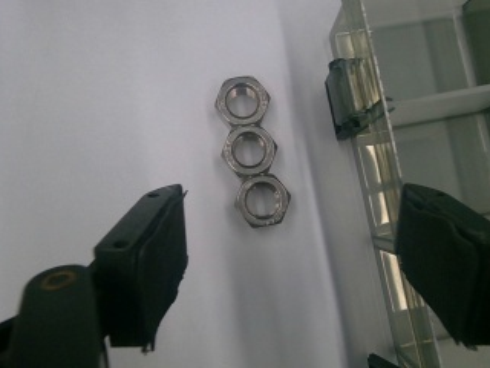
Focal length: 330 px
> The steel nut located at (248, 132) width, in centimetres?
2.1 cm
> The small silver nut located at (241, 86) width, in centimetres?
2.2 cm
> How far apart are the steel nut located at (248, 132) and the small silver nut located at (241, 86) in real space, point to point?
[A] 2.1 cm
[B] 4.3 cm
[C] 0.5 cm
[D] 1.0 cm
A
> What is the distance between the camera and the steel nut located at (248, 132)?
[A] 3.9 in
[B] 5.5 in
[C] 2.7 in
B
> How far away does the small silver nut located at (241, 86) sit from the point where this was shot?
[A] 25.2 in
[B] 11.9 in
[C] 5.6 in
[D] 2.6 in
C
